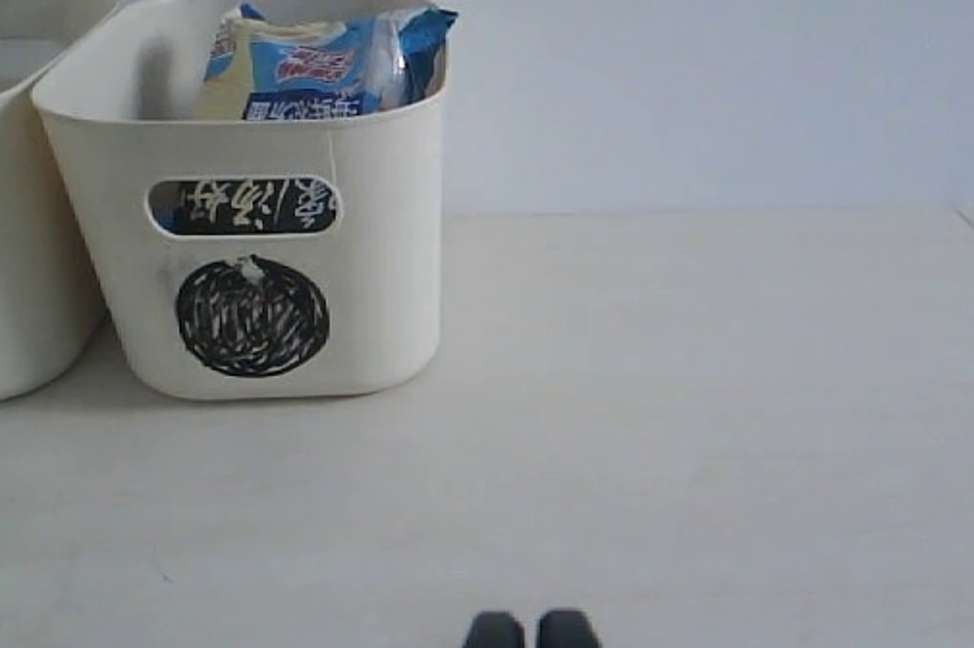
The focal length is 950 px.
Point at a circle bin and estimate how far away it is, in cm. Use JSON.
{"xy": [328, 309], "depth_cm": 43.7}
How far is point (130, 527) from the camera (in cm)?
39.4
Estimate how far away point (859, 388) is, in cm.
48.6
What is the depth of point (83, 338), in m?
0.495
